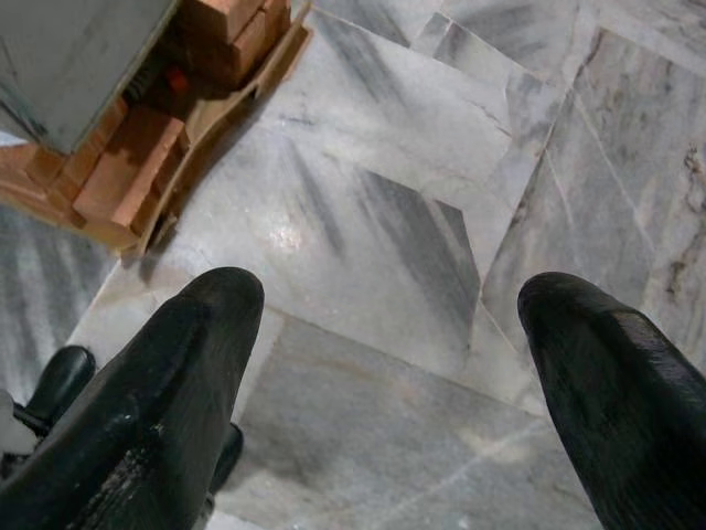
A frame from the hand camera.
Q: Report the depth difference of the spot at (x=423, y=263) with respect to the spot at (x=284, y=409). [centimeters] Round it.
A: 11 centimetres
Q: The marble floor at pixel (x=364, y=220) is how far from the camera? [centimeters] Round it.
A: 82 centimetres
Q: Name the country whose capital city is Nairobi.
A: Kenya
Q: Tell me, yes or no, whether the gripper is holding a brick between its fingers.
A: No, it's holding nothing.
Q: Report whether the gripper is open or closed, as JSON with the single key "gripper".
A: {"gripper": "open"}
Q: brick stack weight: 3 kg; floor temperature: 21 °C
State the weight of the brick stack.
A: The brick stack weighs 3 kg.
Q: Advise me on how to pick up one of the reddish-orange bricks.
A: Grip the brick firmly across its narrower sides and lift it slowly so that nothing resting on it shifts.
